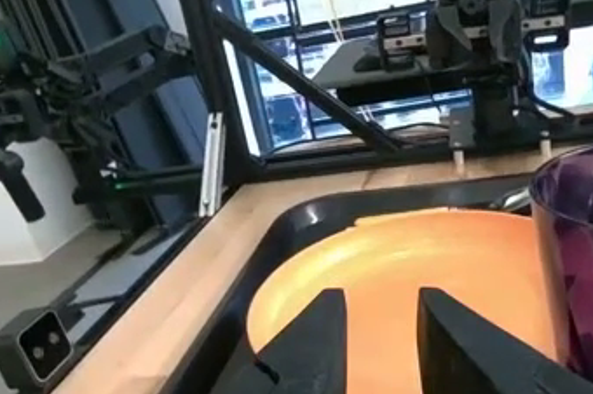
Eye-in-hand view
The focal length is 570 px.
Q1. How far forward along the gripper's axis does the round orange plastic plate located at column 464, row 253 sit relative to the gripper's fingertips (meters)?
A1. 0.342 meters.

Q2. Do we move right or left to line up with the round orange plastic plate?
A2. Right.

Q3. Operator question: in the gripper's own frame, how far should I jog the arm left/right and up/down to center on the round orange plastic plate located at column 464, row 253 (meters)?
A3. 0.099 meters right and 0.144 meters down.

